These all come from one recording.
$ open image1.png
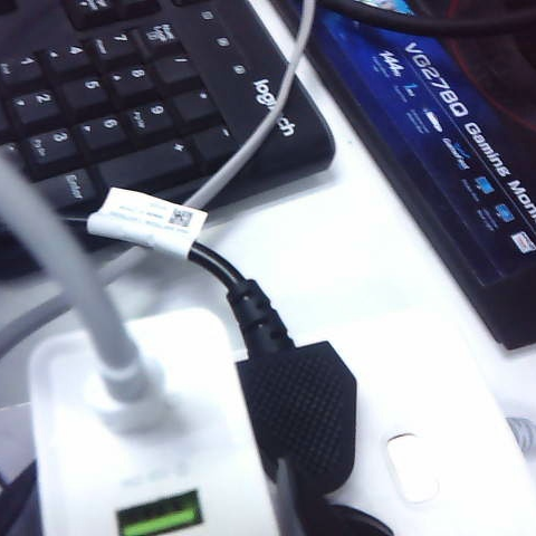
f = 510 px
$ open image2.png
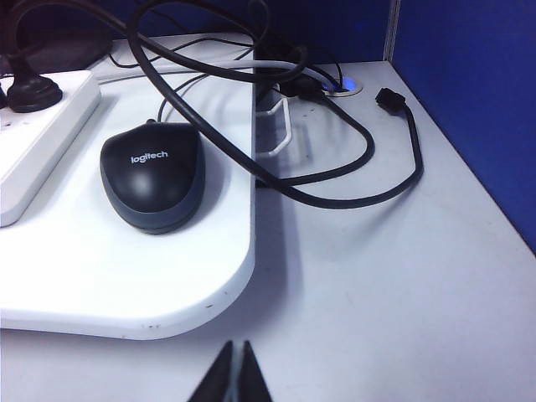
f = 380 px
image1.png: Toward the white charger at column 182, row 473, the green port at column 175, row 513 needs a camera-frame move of 0.1 cm right, 0.5 cm up and 0.2 cm forward.
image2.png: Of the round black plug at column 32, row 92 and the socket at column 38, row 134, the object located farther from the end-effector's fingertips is the round black plug.
